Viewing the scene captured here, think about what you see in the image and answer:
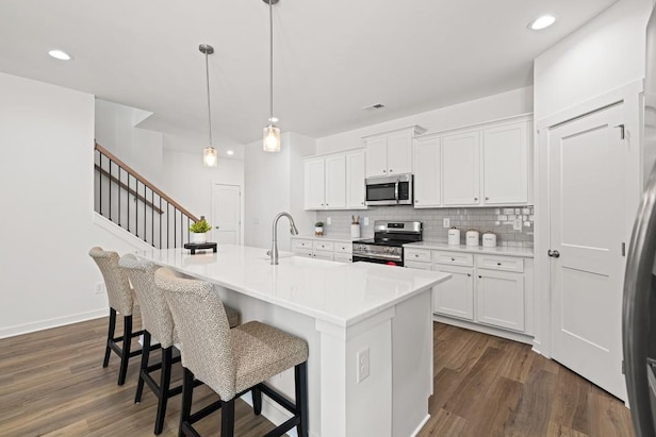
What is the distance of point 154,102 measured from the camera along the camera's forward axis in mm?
3908

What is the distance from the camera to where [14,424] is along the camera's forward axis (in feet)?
6.12

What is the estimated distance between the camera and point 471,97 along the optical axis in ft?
12.2

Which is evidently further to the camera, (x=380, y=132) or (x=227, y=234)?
(x=227, y=234)

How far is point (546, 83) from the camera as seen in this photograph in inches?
107

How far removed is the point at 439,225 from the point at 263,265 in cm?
273

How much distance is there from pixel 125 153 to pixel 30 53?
7.83 ft

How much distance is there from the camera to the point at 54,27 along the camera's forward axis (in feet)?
7.79

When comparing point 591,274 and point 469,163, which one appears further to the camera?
point 469,163

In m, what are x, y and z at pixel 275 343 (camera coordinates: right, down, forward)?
(-0.26, 0.62, 1.52)

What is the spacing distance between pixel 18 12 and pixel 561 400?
4.69 m

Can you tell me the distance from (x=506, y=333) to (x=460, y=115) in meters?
2.63

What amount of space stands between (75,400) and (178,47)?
2816 millimetres

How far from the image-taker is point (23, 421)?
190 centimetres

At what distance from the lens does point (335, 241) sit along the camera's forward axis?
4581 mm

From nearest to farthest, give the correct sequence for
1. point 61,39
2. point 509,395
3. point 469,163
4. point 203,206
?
point 509,395 → point 61,39 → point 469,163 → point 203,206

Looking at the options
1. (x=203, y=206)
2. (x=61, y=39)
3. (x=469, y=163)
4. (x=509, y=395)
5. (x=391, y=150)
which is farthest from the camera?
(x=203, y=206)

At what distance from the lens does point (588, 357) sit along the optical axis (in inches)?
91.4

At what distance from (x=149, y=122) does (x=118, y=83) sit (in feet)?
5.05

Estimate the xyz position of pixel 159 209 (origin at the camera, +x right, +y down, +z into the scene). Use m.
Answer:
(-2.97, -0.15, 5.40)

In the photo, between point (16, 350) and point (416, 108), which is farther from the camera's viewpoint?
point (416, 108)

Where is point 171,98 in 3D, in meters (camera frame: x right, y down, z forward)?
(-1.92, -1.48, 3.77)

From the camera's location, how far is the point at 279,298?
1364 millimetres
